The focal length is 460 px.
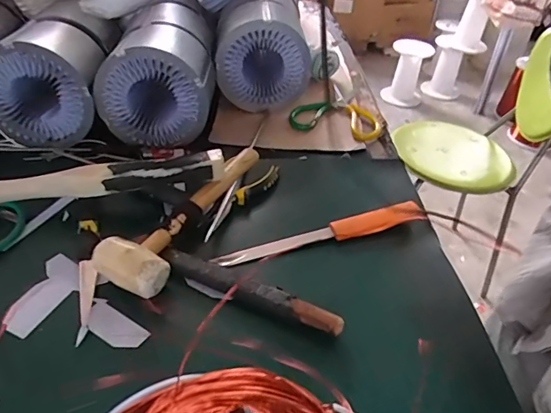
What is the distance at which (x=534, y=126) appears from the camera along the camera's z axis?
3.996 feet

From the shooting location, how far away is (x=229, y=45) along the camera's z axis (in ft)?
2.376

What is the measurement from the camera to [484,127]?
100.72 inches

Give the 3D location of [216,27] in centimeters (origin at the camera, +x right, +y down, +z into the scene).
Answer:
(-10.7, -32.4, 83.5)

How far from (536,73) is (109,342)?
1246 millimetres

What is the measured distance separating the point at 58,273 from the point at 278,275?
0.241 meters

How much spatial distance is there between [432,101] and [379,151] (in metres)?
2.140

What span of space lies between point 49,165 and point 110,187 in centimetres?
17.4

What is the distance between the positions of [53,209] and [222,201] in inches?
8.27

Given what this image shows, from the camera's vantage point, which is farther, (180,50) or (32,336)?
(180,50)

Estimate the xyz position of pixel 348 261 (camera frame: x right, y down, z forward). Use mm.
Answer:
(88, 66, 558)

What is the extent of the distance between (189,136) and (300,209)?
204mm

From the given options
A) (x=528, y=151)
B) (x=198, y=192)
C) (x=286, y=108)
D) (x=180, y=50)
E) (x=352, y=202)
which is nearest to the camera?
(x=198, y=192)

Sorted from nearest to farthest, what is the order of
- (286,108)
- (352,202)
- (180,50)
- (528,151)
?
(352,202) < (180,50) < (286,108) < (528,151)

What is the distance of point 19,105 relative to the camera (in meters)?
0.664

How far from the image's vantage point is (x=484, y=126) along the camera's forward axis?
2.573 meters

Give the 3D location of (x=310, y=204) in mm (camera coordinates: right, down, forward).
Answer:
(47, -3, 625)

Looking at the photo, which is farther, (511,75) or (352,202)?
(511,75)

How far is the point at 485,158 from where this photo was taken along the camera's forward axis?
4.350 ft

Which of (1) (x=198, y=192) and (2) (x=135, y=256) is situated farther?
(1) (x=198, y=192)

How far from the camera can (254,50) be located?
0.743m

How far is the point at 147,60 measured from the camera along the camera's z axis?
61.3cm

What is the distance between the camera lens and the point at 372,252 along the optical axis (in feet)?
1.864
